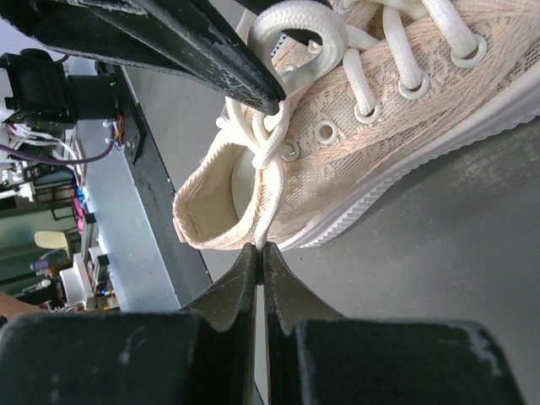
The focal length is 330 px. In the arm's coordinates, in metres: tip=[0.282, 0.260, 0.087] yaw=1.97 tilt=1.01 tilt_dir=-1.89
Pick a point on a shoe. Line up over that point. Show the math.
Shoe: pixel (449, 79)
Going straight down, the gripper lands at: (303, 236)
Gap right in the picture ≈ 0.062 m
Gap up in the picture ≈ 0.070 m
Picture right, in the arm's axes = (cos(yaw), sin(yaw)) = (cos(1.97), sin(1.97)) = (-0.389, 0.921)
Picture up, in the arm's axes = (-sin(yaw), cos(yaw)) = (-0.921, -0.389)
Move = gap right * picture right + gap up * picture up = 0.062 * (-0.389, 0.921) + 0.070 * (-0.921, -0.389) = (-0.089, 0.030) m
Goal = tip + move = (0.282, 0.260) + (-0.089, 0.030) = (0.193, 0.290) m
Distance to move = sqrt((-0.089)^2 + 0.030^2) = 0.094 m
Lined up before moving (within 0.02 m)? 0.094 >= 0.02, so no
